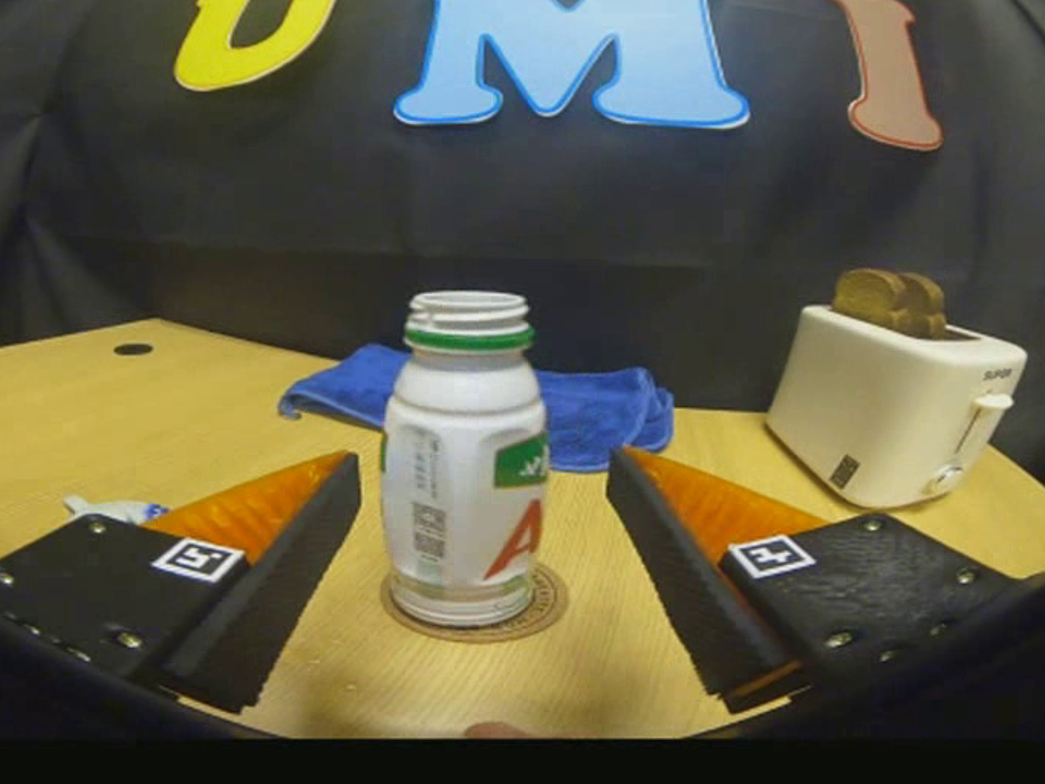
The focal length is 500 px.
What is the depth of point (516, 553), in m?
0.170
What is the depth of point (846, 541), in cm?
6.9
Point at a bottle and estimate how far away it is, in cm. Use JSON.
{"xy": [464, 463], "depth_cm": 15.5}
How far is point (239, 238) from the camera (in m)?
0.592
